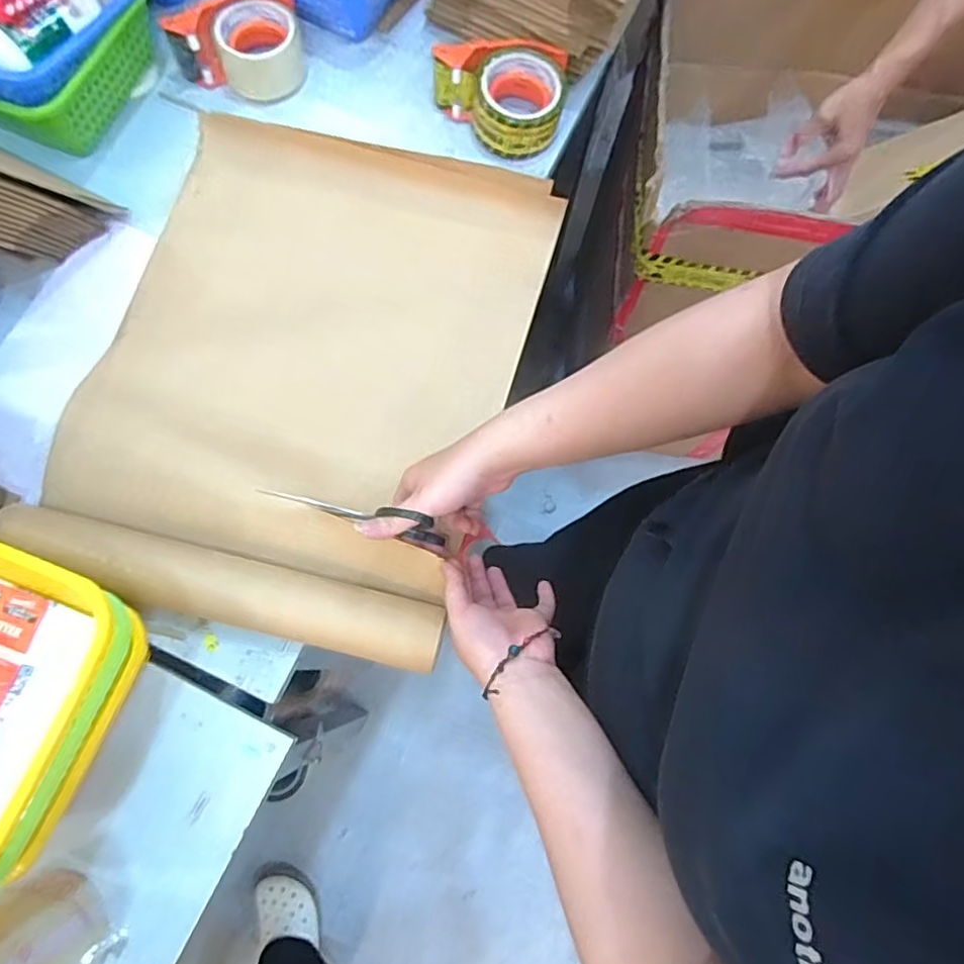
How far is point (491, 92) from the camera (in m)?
0.661
